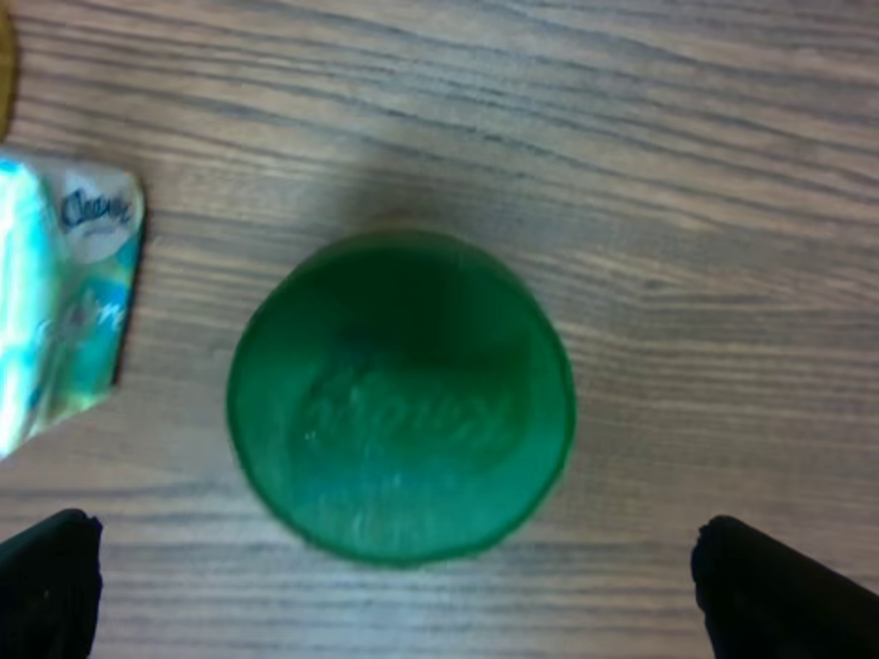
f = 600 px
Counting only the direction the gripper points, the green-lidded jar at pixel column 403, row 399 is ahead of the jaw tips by 0.024 m.
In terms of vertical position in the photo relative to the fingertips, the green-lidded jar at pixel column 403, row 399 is further up.
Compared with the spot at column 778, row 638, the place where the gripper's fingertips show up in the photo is higher.
